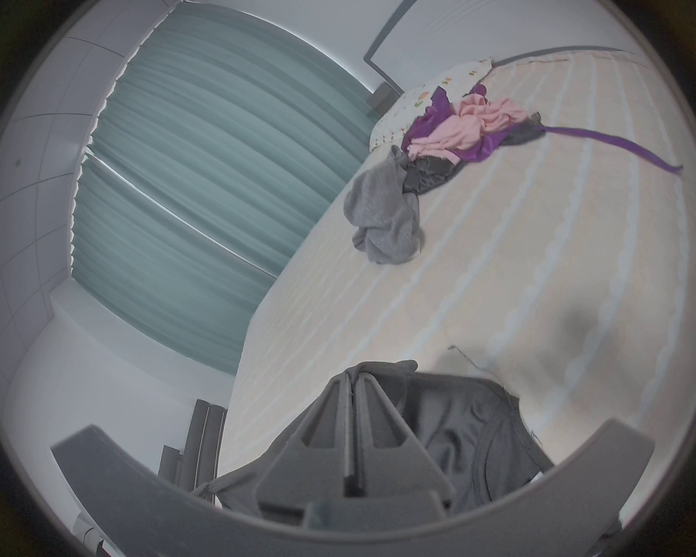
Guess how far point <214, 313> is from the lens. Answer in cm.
161.3
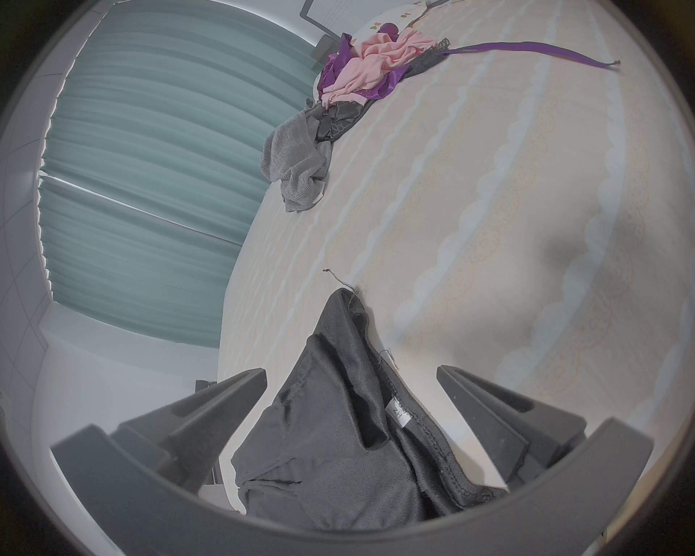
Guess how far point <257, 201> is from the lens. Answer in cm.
135.5
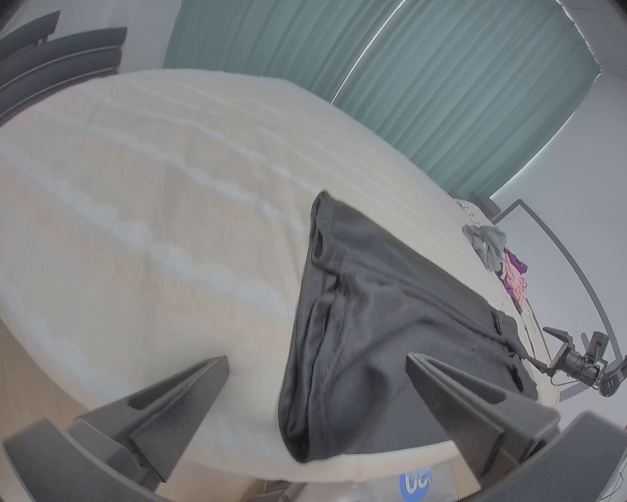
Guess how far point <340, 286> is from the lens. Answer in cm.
15.2
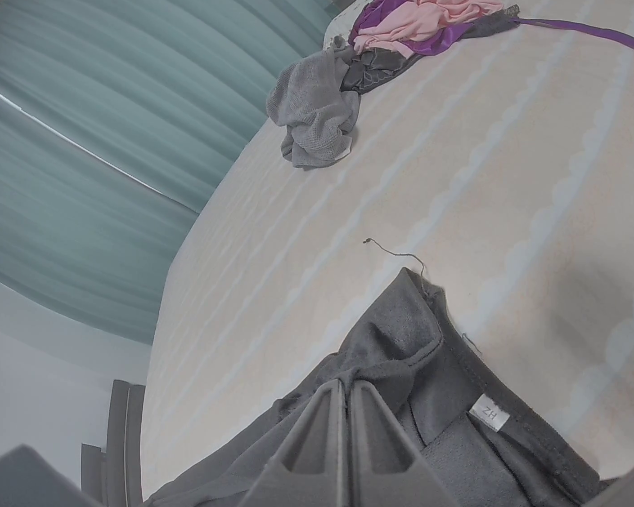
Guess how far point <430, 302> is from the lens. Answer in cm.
14.2
